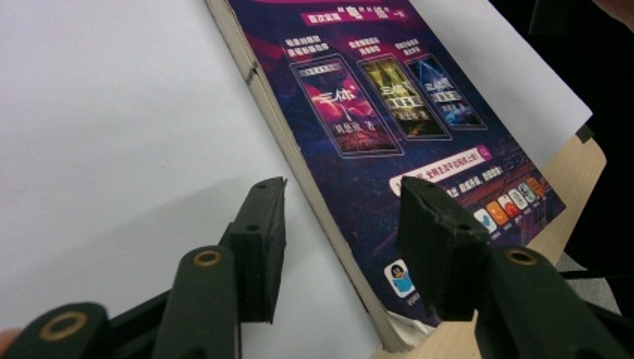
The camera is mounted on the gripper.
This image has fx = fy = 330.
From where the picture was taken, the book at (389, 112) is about 7 inches away.
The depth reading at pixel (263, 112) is 6 inches.
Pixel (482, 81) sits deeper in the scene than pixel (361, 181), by 5 inches.
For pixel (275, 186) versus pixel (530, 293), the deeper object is pixel (275, 186).
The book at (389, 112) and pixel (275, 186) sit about 4 inches from each other.
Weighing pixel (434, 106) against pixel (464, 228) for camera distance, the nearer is pixel (464, 228).
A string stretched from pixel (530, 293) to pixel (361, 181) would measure 4 inches.
